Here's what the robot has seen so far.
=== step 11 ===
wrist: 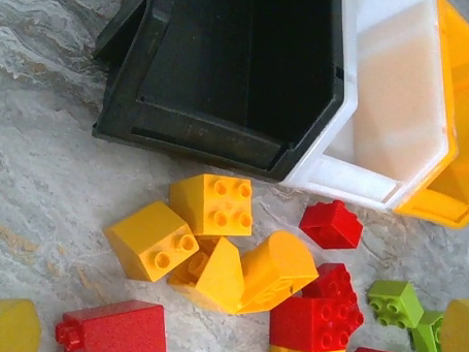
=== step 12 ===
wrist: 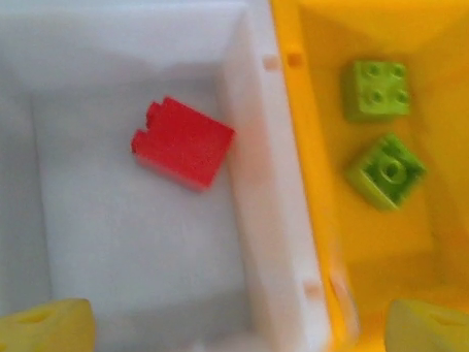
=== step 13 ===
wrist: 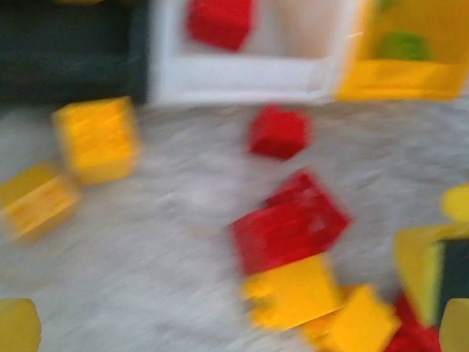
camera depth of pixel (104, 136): 8.0 inches
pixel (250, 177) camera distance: 10.5 inches
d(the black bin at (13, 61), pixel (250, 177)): 5.9 inches
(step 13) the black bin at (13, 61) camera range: 7.6 inches
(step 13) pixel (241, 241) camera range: 9.3 inches
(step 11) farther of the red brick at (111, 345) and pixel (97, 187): pixel (97, 187)
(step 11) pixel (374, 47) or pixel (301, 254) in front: pixel (301, 254)
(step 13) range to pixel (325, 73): 10.2 inches
